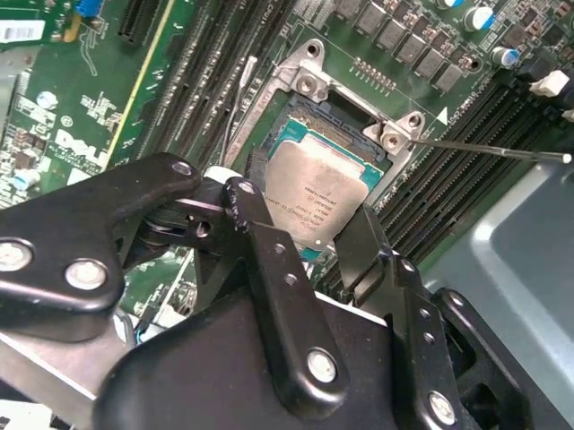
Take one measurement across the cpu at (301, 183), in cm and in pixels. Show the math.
Physical span ≈ 4.3 cm
Edges: (269, 159), (349, 219)
Apparent span = sqrt((349 - 269)^2 + (219 - 159)^2) = 100 px
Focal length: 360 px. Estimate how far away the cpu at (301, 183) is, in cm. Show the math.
Depth = focal length * physical span / apparent span = 360 * 4.3 / 100 = 15.5 cm
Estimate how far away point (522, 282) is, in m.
0.153
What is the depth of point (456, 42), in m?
0.148
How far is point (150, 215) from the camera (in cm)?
9.8
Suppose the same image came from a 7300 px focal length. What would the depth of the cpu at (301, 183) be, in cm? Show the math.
Depth = focal length * physical span / apparent span = 7300 * 4.3 / 100 = 313.9 cm
